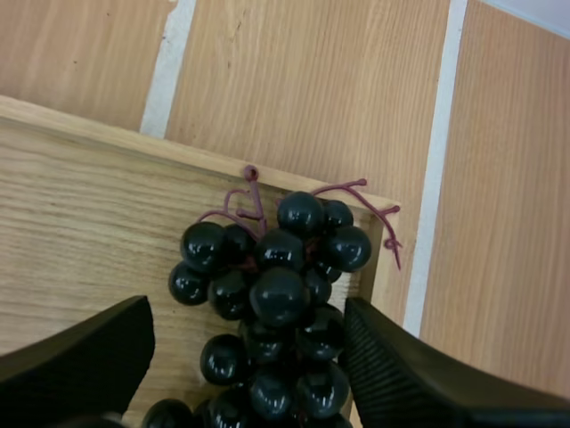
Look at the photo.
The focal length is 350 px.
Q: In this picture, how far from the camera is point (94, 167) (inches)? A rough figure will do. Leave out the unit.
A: 6
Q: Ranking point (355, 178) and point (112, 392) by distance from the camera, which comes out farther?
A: point (355, 178)
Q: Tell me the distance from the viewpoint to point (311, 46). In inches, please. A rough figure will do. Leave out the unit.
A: 8
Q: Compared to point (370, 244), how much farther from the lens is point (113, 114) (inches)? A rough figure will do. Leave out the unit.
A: 1
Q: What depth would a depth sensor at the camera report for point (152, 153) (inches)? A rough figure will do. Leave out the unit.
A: 6
